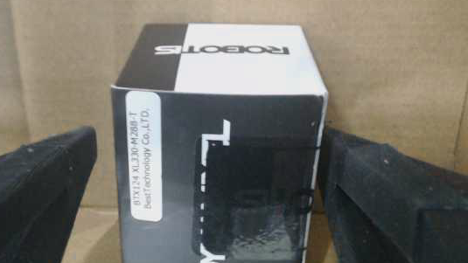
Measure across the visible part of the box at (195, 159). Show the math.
Physical span ≈ 4.7 cm
Opposite edges: (115, 159), (317, 159)
Span in pixels = 317 − 115 = 202 px
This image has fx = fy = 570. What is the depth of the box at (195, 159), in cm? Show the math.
Distance from the camera = focal length × physical span / span in pixels = 570 × 4.7 / 202 = 13.3 cm
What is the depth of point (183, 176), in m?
0.134
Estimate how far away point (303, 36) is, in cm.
16.1
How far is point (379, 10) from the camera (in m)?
0.167
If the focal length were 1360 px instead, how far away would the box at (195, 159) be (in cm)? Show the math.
Distance from the camera = focal length × physical span / span in pixels = 1360 × 4.7 / 202 = 31.6 cm
